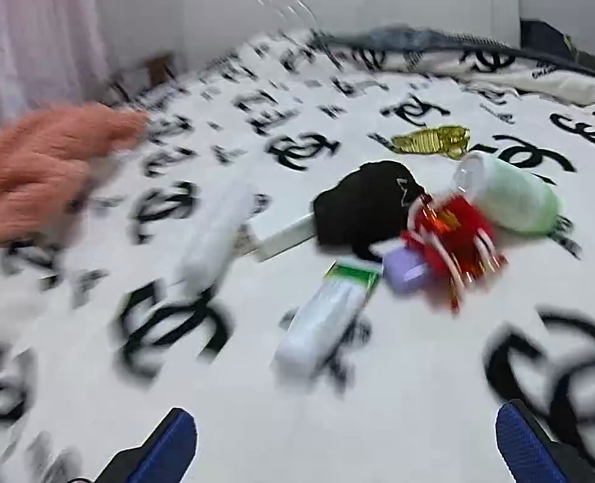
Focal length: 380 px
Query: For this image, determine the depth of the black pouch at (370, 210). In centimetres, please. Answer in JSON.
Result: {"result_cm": 27.4}
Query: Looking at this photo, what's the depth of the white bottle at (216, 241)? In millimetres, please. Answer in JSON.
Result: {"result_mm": 287}
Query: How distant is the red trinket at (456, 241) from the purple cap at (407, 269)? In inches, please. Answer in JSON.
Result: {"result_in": 1.5}
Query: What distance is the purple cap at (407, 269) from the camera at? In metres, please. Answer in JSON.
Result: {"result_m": 0.237}
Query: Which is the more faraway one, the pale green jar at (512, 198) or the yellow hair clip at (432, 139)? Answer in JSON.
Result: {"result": "yellow hair clip"}
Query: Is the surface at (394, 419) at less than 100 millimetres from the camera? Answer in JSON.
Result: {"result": false}
